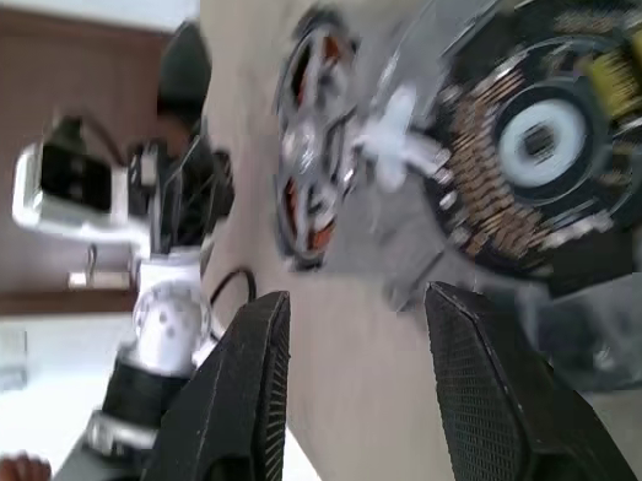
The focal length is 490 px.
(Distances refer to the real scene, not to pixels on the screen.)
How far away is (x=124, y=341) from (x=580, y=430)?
12.68 inches

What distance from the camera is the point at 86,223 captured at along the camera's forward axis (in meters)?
0.266

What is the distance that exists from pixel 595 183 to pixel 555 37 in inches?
1.37

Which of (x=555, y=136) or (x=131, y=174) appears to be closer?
(x=555, y=136)

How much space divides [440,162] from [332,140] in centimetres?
5.9

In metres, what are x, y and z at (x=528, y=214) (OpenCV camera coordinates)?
(0.049, -0.006, 0.115)

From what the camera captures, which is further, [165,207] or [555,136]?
[165,207]

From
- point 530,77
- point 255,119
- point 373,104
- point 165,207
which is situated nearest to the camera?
point 530,77

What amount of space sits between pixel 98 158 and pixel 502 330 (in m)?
0.267

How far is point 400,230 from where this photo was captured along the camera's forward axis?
6.06 inches

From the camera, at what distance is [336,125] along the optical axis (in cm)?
18.2

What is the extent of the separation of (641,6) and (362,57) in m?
0.092

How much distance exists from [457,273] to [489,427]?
0.243 ft

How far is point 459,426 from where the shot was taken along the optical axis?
0.258ft

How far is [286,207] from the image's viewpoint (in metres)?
0.223

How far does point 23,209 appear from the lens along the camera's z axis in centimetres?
23.9

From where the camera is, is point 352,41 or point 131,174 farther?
point 131,174

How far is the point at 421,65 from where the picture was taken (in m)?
0.142

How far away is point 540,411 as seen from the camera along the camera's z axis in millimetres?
60

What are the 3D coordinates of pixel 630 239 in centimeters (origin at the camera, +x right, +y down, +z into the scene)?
(6.0, 0.0, 9.3)

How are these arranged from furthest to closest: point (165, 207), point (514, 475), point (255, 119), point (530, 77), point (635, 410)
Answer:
point (255, 119) > point (165, 207) > point (530, 77) > point (635, 410) > point (514, 475)

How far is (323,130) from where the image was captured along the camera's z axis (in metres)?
0.191

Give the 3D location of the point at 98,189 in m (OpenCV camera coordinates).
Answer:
(-0.128, -0.029, 0.276)
